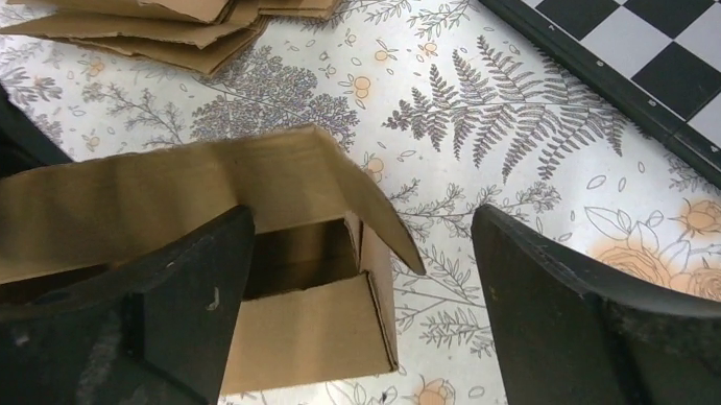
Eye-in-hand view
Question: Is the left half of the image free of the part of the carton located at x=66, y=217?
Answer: no

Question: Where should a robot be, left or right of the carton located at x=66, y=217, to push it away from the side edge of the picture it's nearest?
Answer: left

